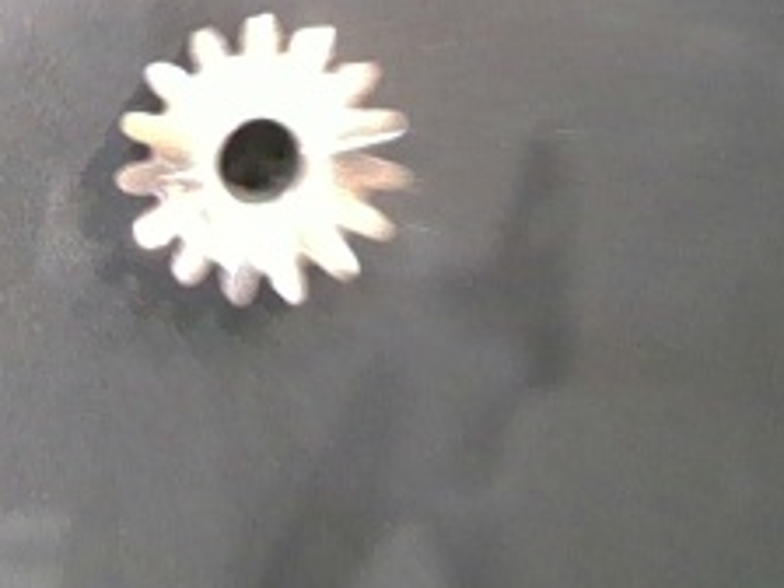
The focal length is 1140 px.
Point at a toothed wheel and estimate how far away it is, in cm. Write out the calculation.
Pixel: (260, 173)
Edge pixels: (253, 19), (268, 281)
Size in pixels = sqrt((268 - 253)**2 + (281 - 19)**2) = 262 px
Physical size ~ 4.5 cm
Distance = focal length * physical size / size in pixels = 1140 * 4.5 / 262 = 19.6 cm
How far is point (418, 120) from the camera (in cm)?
22.8
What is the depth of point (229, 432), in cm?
23.4
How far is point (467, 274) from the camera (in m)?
0.234
